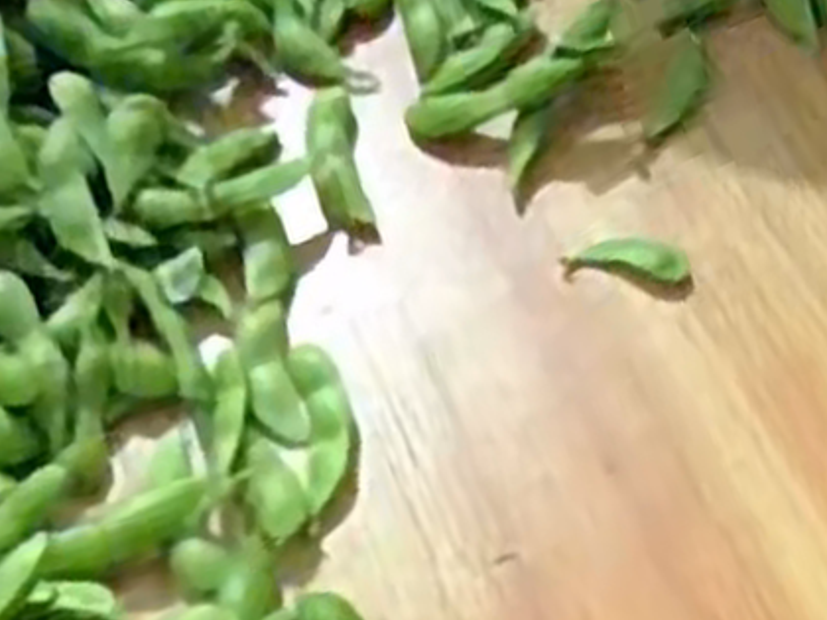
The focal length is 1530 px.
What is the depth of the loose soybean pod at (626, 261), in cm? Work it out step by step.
Opposite edges: (563, 258), (691, 274)
True size: about 3.3 cm
Apparent size = sqrt((691 - 563)^2 + (274 - 258)^2) = 129 px
Distance from the camera = focal length * true size / apparent size = 1530 * 3.3 / 129 = 39.1 cm
